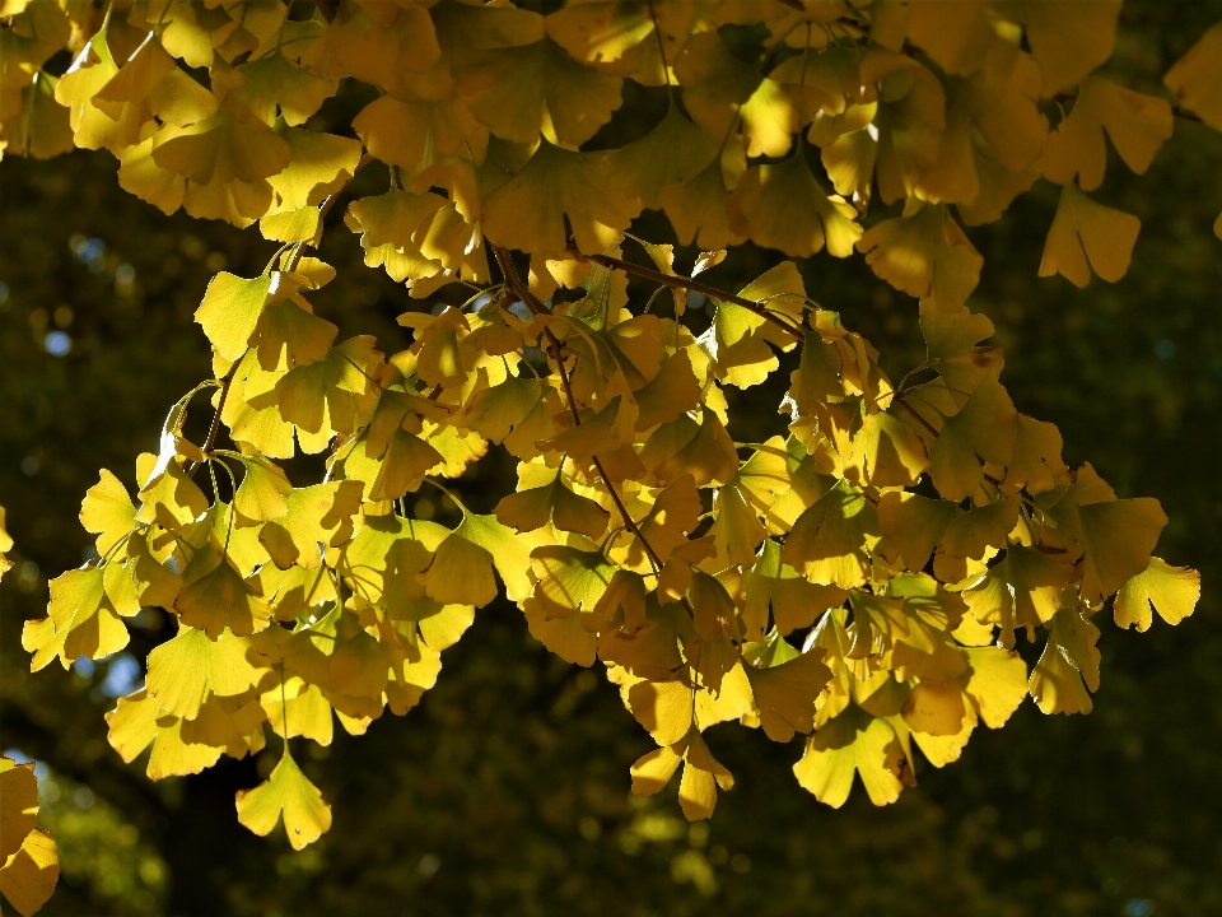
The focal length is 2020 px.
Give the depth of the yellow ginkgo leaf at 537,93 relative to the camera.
Approximately 92.5 cm.

